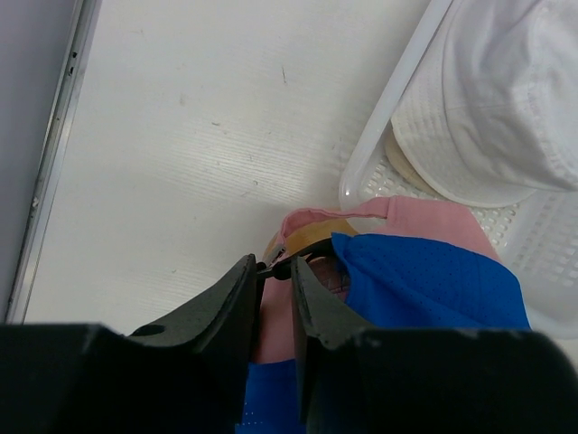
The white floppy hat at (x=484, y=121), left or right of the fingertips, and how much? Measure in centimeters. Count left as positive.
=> -15.5
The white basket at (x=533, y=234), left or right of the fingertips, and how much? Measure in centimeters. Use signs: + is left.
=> -27.1
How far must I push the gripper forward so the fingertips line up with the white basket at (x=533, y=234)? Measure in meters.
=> 0.154
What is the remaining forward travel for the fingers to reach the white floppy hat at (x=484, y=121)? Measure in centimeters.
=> 15.2
